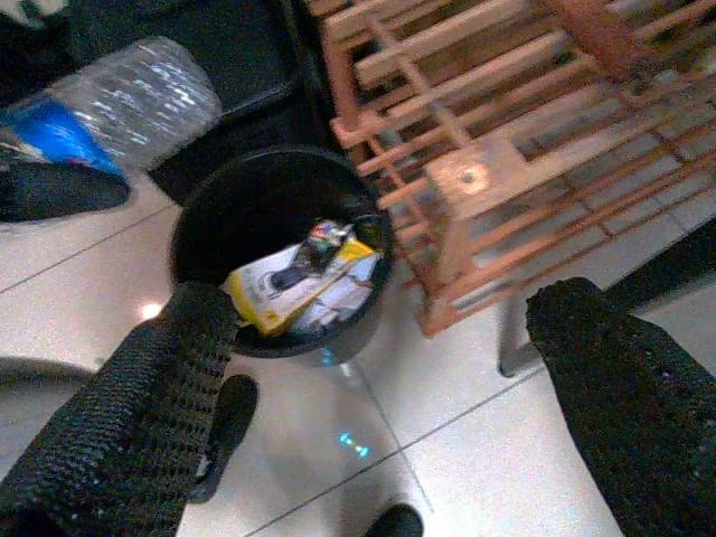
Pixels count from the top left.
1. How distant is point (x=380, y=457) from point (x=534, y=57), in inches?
21.1in.
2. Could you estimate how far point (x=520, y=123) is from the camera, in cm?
25.5cm.
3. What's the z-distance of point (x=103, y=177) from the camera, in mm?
213mm.
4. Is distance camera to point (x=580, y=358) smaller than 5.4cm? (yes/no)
No.
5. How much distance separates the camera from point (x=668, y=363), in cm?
6.8cm.
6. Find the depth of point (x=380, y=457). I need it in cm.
63.0cm.
